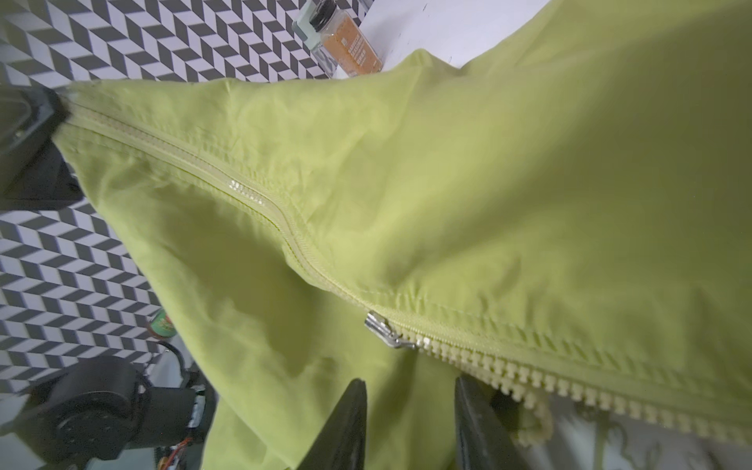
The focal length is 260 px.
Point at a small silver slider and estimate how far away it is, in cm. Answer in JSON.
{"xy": [384, 330], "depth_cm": 9.5}
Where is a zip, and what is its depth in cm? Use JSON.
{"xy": [261, 204], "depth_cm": 14.9}
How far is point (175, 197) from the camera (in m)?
0.157
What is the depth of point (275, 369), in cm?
11.9
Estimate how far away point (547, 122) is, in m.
0.072
